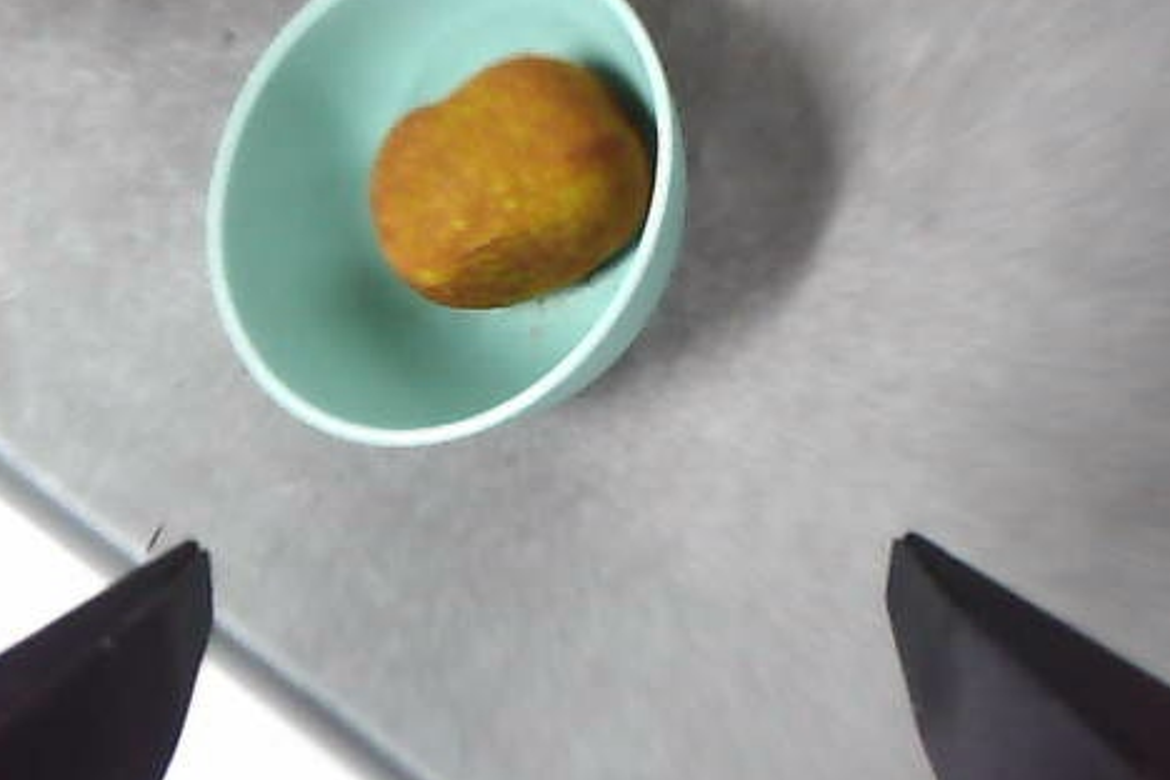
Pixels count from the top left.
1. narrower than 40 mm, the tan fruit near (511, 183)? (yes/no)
no
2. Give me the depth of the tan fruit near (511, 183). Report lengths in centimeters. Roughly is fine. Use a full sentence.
From where the picture was taken, the tan fruit near (511, 183) is about 26 cm away.
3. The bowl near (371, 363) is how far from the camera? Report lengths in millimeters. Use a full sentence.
The bowl near (371, 363) lies at roughly 280 mm from the camera.
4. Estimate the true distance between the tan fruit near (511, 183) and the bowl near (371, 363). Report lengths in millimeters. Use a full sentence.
In the real scene, the tan fruit near (511, 183) and the bowl near (371, 363) are separated by 61 mm, point to point.
